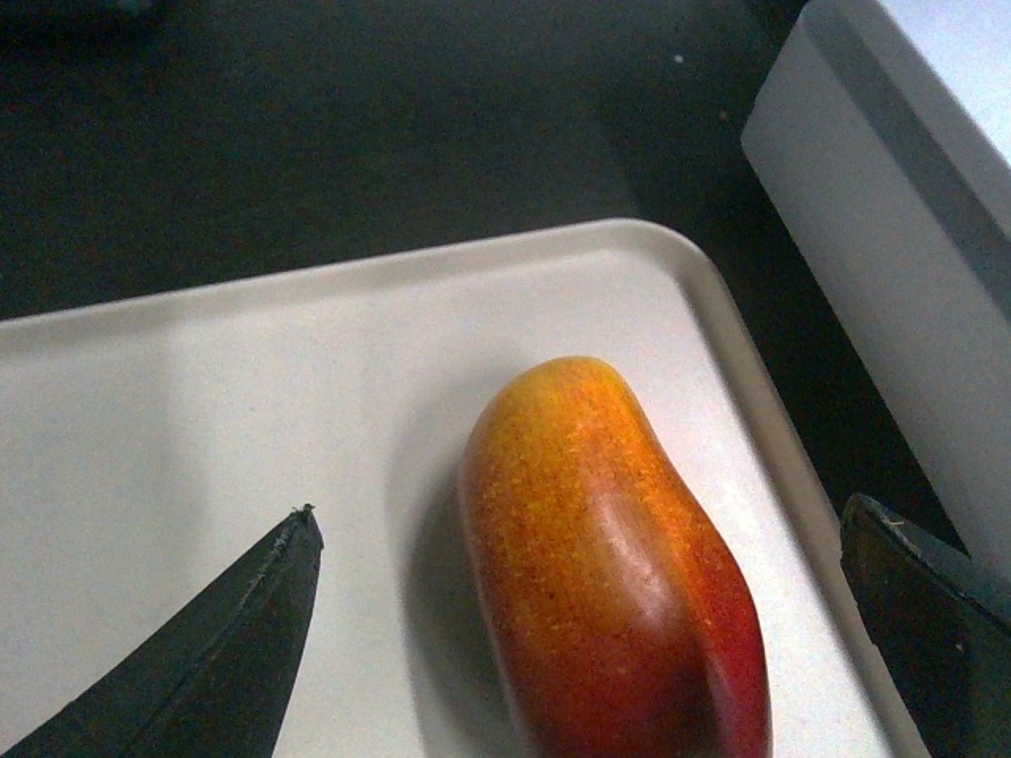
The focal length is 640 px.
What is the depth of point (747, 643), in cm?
13.6
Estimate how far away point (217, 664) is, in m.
0.072
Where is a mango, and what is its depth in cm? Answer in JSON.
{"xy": [610, 570], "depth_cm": 12.4}
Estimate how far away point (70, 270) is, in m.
0.217
